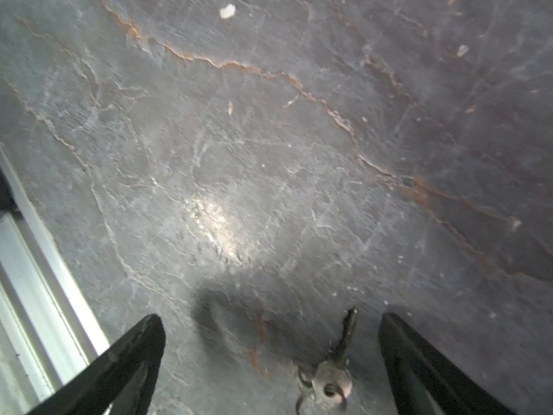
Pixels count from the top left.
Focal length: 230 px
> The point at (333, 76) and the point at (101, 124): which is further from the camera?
I'd go with the point at (101, 124).
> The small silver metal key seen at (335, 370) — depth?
The camera is 10.6cm from the small silver metal key seen at (335, 370).
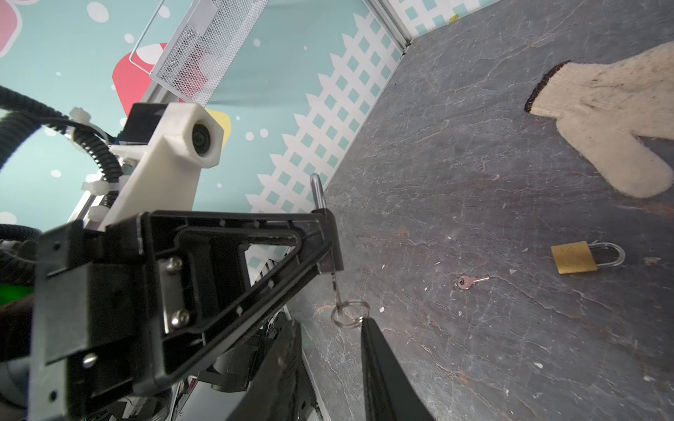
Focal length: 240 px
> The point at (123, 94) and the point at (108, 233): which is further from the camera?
I'd go with the point at (123, 94).
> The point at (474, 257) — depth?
The camera is 27.5cm from the point at (474, 257).
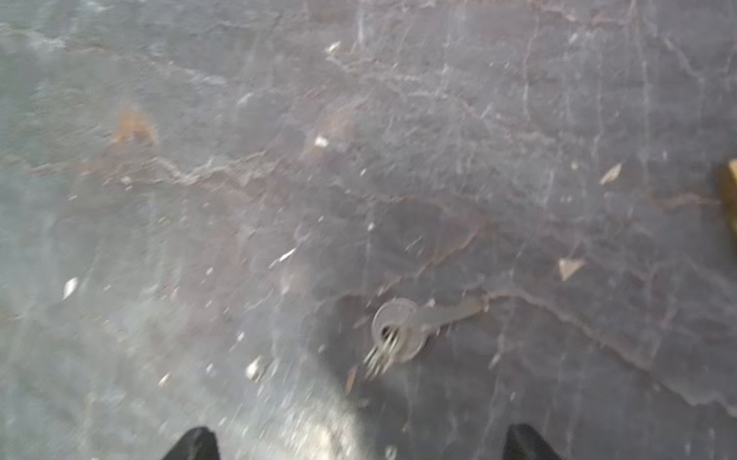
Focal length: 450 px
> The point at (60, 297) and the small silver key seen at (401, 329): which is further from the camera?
I'd go with the point at (60, 297).
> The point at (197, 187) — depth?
The camera is 15.0cm from the point at (197, 187).
